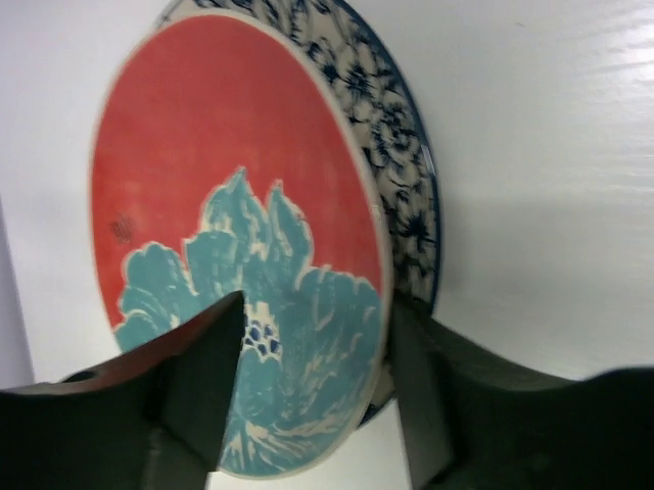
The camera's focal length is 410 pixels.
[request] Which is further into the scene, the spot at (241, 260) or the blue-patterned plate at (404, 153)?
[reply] spot at (241, 260)
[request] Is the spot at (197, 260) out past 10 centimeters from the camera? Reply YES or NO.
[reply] YES
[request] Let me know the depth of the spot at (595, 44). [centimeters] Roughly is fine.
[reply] 13
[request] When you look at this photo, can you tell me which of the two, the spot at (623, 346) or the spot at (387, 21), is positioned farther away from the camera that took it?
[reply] spot at (387, 21)
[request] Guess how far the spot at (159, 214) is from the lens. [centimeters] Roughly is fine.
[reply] 21
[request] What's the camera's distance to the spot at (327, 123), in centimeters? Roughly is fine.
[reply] 13
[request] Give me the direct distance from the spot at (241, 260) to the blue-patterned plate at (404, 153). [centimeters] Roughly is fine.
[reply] 9
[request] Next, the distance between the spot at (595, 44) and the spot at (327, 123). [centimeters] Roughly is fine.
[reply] 9
